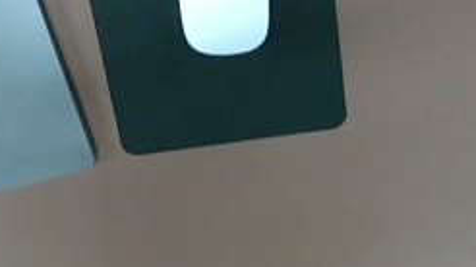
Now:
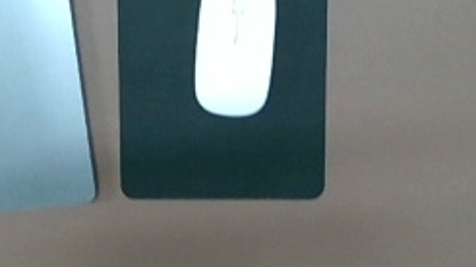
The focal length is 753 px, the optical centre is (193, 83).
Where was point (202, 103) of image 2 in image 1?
[195, 46]
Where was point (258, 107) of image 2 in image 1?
[259, 41]
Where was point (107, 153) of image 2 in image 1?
[99, 112]
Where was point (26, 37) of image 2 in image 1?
out of view
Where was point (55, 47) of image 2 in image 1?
[15, 8]
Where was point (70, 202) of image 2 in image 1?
[69, 170]
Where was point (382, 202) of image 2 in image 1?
[413, 120]
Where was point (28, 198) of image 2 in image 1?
[22, 173]
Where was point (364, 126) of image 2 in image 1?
[385, 42]
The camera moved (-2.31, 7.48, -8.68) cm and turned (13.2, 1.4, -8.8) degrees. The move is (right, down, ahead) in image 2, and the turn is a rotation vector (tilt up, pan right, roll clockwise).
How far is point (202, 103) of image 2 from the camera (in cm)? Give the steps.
Same point in image 1: (195, 46)
Lens distortion: small
Corrected for the turn = (195, 46) rotated by (-13.2, -1.4, 8.8) degrees = (169, 220)
Disparity in y = 220 - 103 = 117 px
Pixels from centre = 220 - 83 = 137 px
Depth = (focal length · move down - pixels from centre · move ahead) / disparity = (753 · 7.48 - 137 · (-8.68)) / 117 = (5632.44 - (-1189.16)) / 117 = 6821.6 / 117 = 58.3 cm
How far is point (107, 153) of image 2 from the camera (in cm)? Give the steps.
Same point in image 1: (99, 112)
Lens distortion: small
Corrected for the turn = (99, 112) rotated by (-13.2, -1.4, 8.8) degrees = (60, 273)
Disparity in y = 273 - 153 = 120 px
Pixels from centre = 273 - 83 = 190 px
Depth = (focal length · move down - pixels from centre · move ahead) / disparity = (753 · 7.48 - 190 · (-8.68)) / 120 = (5632.44 - (-1649.2)) / 120 = 7281.64 / 120 = 60.7 cm
